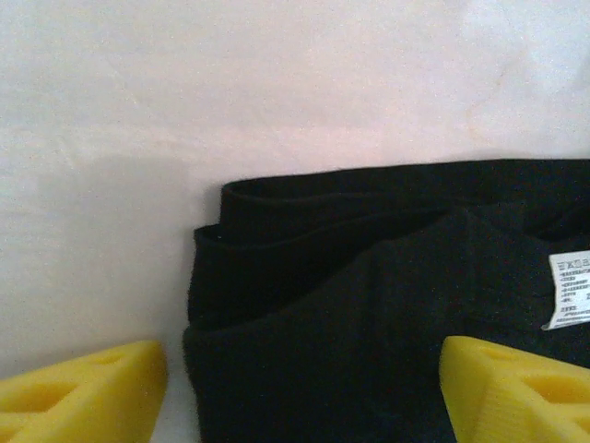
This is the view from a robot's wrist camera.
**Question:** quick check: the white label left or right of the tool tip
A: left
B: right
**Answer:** B

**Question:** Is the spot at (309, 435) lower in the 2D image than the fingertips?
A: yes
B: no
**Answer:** A

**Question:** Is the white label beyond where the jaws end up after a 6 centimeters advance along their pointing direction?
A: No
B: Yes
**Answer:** A

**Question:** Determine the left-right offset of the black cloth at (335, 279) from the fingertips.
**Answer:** 0.9 centimeters right

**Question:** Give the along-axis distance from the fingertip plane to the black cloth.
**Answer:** 0.8 centimeters

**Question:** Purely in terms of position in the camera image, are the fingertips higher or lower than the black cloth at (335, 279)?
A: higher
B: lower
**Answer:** B

